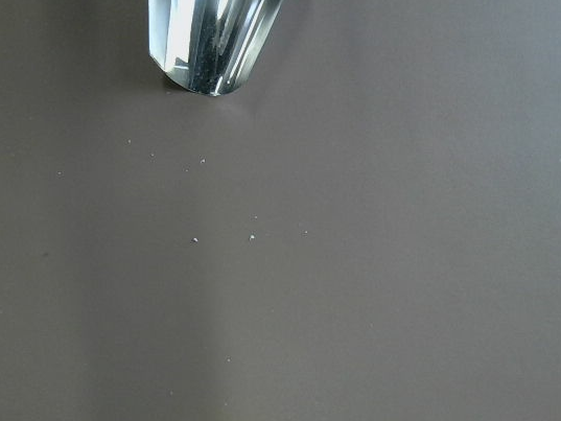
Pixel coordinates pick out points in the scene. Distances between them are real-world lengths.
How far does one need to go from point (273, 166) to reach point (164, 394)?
0.18 m

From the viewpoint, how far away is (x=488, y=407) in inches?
13.32

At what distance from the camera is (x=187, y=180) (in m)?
0.34

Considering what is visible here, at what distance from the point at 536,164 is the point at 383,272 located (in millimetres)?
129

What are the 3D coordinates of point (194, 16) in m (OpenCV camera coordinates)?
(-0.056, -0.128, 0.315)

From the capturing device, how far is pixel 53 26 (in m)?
0.34

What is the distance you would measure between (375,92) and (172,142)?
0.479ft

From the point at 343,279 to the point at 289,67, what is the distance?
15.3 cm

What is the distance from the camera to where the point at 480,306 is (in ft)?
1.10

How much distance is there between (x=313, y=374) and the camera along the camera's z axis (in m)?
0.34

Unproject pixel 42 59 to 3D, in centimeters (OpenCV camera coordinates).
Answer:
(-16.8, -10.7, 33.8)

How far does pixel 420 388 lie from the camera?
33.9 cm

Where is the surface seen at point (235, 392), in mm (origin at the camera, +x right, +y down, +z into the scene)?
(-31, 127, 342)

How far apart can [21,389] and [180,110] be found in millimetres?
226

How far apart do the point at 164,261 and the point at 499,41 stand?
11.02 inches

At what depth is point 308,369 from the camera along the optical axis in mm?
340

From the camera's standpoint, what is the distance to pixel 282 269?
0.34 m

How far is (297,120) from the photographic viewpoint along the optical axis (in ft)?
1.10
